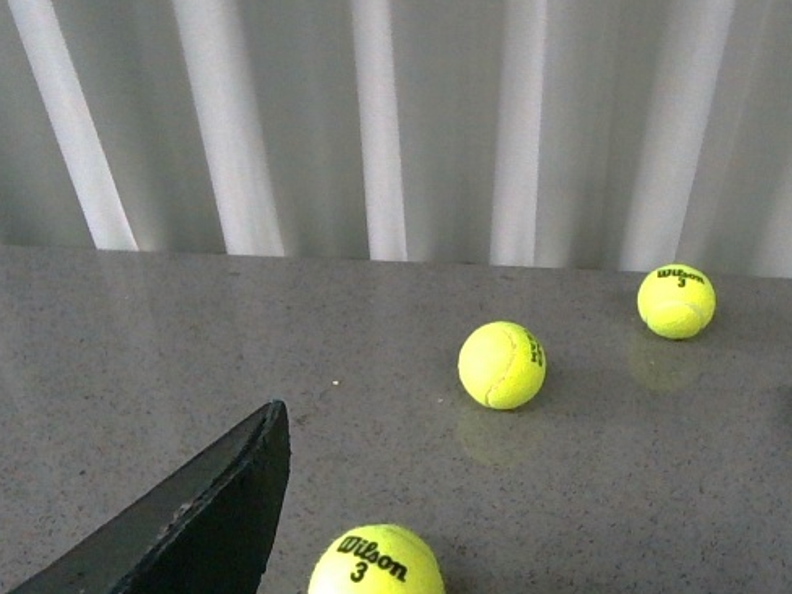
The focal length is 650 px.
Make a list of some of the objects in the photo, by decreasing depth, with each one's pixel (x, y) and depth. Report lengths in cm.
1. yellow tennis ball: [675, 301]; 57.6 cm
2. yellow tennis ball: [502, 365]; 47.1 cm

